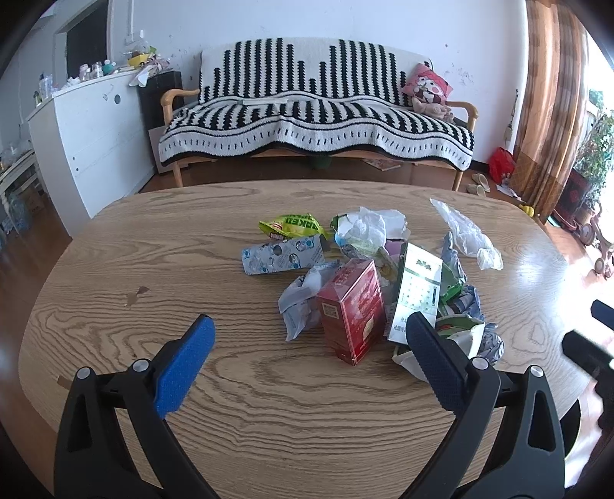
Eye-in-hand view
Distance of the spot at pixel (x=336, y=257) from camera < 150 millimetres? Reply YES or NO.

NO.

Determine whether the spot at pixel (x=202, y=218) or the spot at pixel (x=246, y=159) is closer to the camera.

spot at pixel (x=202, y=218)

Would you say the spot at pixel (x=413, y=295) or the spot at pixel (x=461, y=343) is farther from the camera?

spot at pixel (x=413, y=295)

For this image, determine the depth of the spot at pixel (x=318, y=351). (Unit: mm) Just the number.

222

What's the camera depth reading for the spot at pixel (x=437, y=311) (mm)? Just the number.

230

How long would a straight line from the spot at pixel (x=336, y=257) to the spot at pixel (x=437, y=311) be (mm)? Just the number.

132

